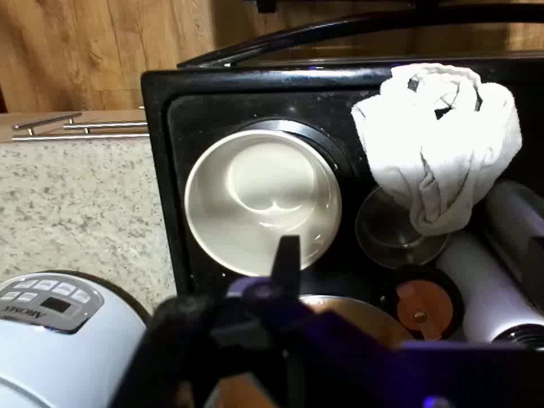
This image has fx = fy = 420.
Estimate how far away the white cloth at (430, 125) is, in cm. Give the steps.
Physical size ≈ 15.8 cm
Edge pixels: (387, 79), (489, 189)
Size in pixels = √((489 − 387)² + (189 − 79)²) = 150 px
Distance = focal length × physical size ÷ size in pixels = 420 × 15.8 ÷ 150 = 44.2 cm
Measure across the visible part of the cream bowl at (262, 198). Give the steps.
Physical size ≈ 15.6 cm
Edge pixels: (184, 214), (338, 188)
Size in pixels = √((338 − 184)² + (214 − 188)²) = 156 px
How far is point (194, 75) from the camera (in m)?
0.455
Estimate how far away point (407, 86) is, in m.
0.443
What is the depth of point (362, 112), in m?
0.420
